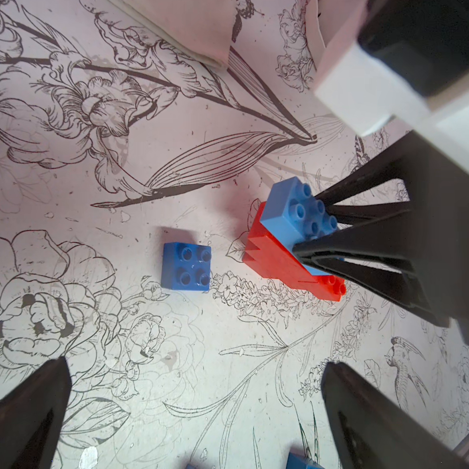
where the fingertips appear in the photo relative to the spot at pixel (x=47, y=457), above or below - above
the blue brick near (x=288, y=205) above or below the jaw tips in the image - above
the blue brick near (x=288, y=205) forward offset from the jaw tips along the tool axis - 9 cm
